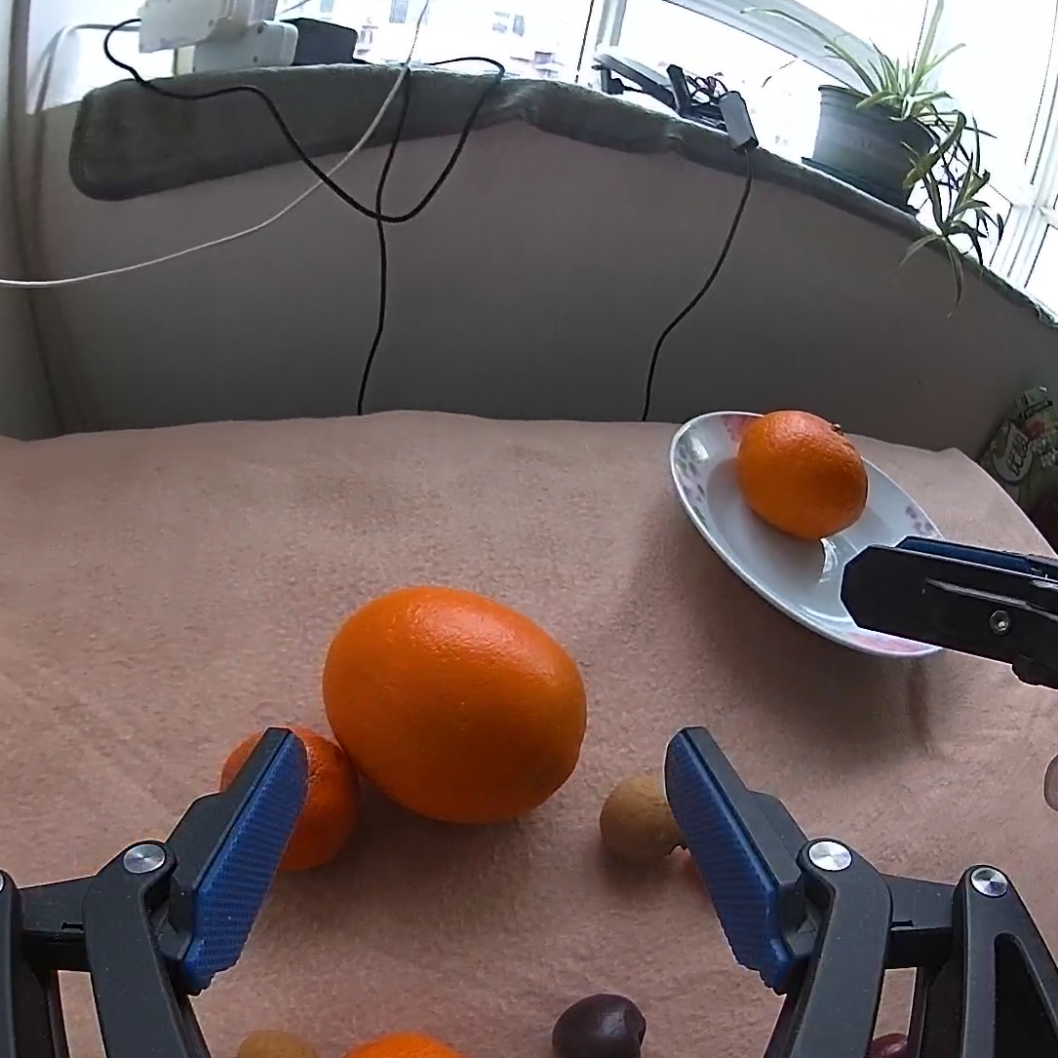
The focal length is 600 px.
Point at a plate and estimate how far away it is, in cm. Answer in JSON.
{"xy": [799, 574], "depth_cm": 27.5}
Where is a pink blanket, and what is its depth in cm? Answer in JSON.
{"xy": [57, 658], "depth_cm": 18.3}
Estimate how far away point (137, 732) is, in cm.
17.2
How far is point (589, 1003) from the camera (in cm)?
12.5
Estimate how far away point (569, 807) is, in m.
0.181
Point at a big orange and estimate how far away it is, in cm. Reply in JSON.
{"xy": [451, 697], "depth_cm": 14.5}
